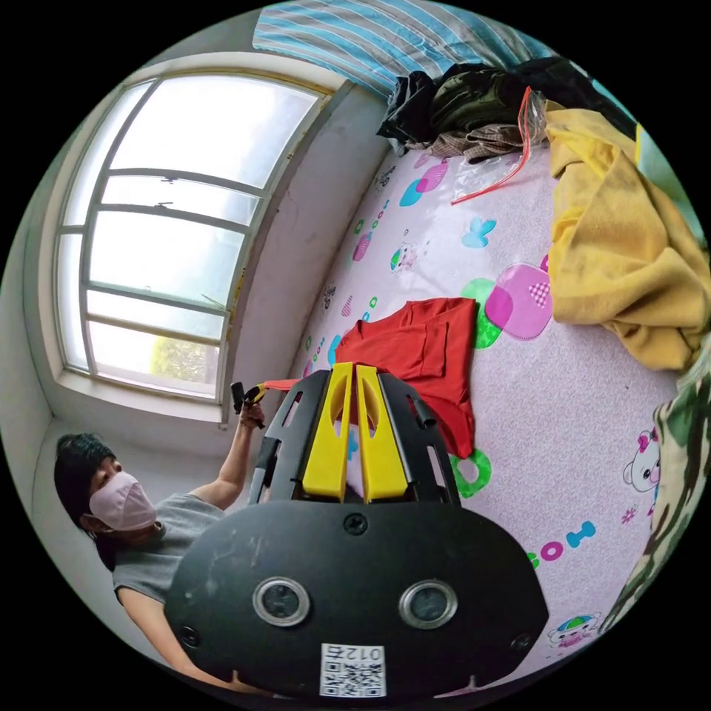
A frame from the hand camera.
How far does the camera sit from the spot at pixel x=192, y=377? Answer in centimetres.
approx. 131.9 cm

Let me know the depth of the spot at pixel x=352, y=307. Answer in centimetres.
approx. 75.2 cm

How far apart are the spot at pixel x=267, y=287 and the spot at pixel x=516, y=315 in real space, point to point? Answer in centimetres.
approx. 108.1 cm

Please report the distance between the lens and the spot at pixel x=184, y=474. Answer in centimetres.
approx. 127.1 cm

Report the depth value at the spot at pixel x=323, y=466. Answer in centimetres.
approx. 6.4 cm

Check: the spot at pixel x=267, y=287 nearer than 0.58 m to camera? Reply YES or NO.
NO

